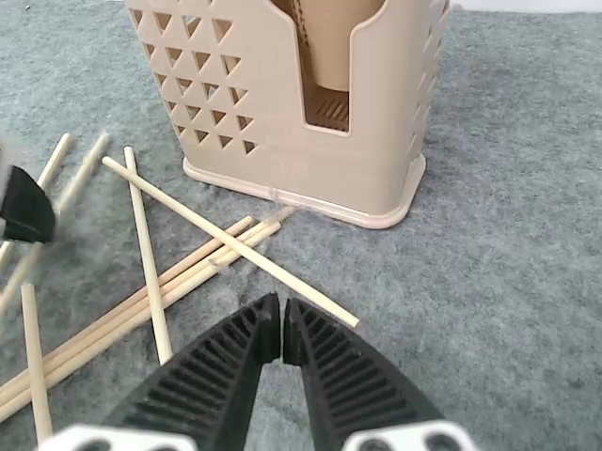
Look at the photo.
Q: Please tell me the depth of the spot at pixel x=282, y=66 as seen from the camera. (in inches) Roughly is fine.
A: ~7 in
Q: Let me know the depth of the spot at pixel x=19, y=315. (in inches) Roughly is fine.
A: ~9 in
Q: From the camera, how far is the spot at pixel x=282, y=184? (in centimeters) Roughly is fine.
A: ~24 cm
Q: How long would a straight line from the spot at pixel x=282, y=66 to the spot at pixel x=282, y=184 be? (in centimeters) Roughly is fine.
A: ~8 cm
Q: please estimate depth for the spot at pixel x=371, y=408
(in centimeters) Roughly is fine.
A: ~8 cm
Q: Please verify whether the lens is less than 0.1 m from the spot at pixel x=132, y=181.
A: no
